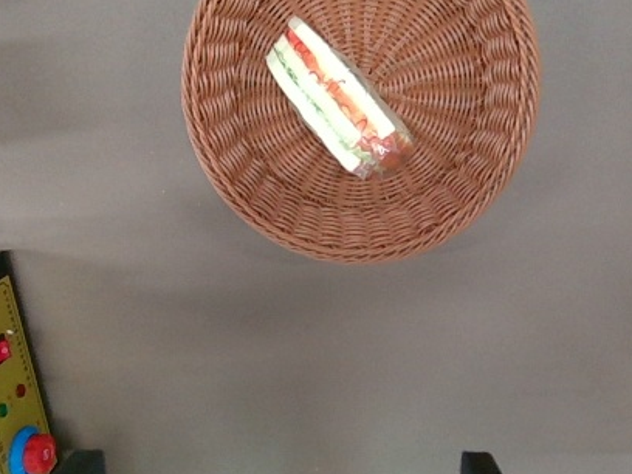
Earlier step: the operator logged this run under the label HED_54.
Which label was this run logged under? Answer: The run was logged under the label HED_54.
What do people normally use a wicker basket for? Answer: It's normally used for holding or carrying things such as bread, fruit or snacks.
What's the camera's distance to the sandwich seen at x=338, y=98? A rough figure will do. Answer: 46 cm
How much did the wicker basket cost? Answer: I can't tell the basket's price from a photo.
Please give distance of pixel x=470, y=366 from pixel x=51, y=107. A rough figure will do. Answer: 49 cm
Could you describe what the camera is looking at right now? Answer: The camera looks down on a plain grey surface with a round woven basket near the top, holding what looks like a wrapped sandwich. At the lower left edge, part of a yellow panel with red, green and blue parts is in view. Two dark tips, probably the gripper's, show along the bottom edge.
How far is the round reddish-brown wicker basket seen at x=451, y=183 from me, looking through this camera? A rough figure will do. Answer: 54 cm
